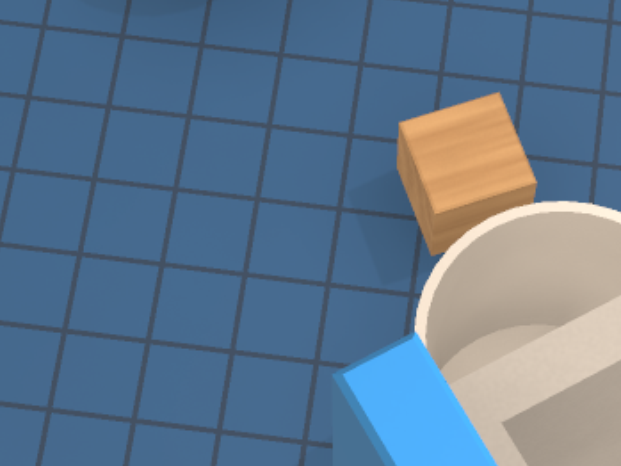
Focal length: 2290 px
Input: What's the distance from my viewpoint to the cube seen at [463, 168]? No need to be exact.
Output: Somewhere near 67 centimetres.
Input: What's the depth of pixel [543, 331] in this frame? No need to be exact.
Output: Roughly 68 centimetres from the viewpoint.
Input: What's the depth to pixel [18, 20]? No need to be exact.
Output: I'd say 73 centimetres.
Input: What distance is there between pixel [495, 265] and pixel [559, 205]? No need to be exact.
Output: It comes to 3 centimetres.
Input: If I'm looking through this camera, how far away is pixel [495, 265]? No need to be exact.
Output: That's 63 centimetres.
